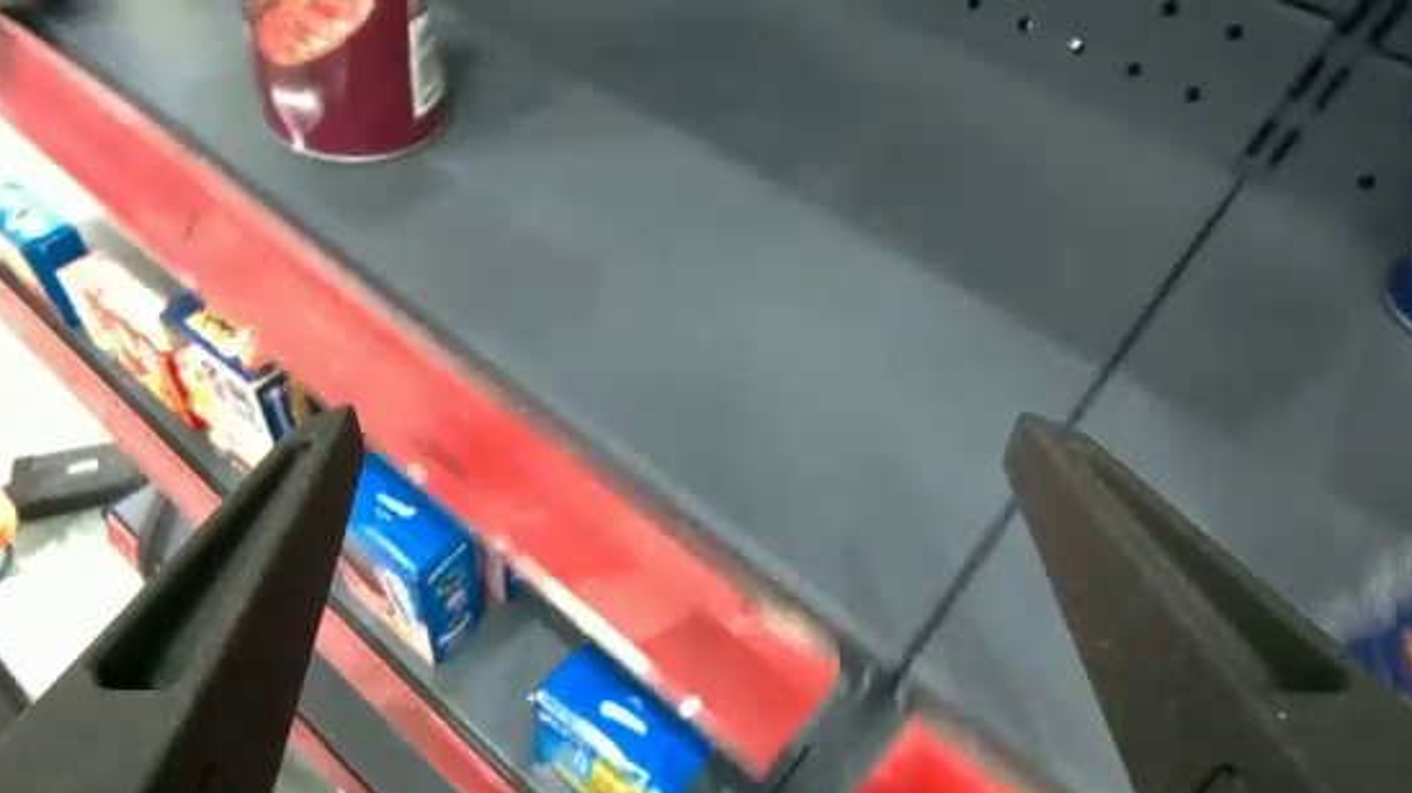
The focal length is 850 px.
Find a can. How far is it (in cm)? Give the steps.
Pixel: (354, 65)
Opposite edges: (256, 81), (447, 81)
Span in pixels = 447 - 256 = 191 px
Real span: about 6.1 cm
Depth = focal length * real span / span in pixels = 850 * 6.1 / 191 = 27.1 cm
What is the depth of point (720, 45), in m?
0.349
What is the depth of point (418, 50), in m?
0.274
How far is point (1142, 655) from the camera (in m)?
0.091
